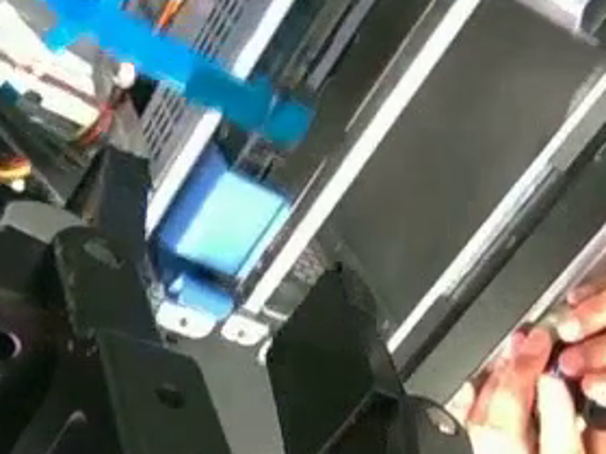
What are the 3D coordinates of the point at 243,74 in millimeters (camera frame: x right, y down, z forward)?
(-16, -38, 222)

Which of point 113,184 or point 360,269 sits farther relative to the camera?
point 360,269

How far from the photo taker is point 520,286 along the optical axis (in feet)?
0.818

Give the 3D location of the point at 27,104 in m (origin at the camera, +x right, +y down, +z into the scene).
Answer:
(-0.098, -0.044, 0.299)

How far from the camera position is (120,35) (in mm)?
169

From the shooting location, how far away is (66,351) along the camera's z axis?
0.095 metres

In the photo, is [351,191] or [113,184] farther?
[351,191]

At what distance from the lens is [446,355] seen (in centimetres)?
25.4

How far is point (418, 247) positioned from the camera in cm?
29.0

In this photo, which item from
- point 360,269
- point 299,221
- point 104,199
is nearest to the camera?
point 104,199

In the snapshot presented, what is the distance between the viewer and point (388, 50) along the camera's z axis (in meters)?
0.225

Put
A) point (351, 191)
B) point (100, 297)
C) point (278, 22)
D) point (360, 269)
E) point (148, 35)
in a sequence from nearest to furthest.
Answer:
point (100, 297) < point (148, 35) < point (278, 22) < point (360, 269) < point (351, 191)

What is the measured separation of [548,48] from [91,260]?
196 mm

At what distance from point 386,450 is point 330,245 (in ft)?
0.735

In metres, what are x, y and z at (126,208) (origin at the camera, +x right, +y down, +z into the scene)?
(-0.027, -0.003, 0.132)

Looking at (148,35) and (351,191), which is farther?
(351,191)

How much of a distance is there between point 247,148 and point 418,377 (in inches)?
3.35

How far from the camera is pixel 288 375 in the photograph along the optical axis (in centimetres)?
14.7

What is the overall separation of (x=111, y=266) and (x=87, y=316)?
1.4cm

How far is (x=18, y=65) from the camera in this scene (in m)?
0.287

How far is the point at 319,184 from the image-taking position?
9.38 inches

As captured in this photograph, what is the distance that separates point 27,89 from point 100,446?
23.6 centimetres

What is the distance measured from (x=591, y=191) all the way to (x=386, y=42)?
68 mm
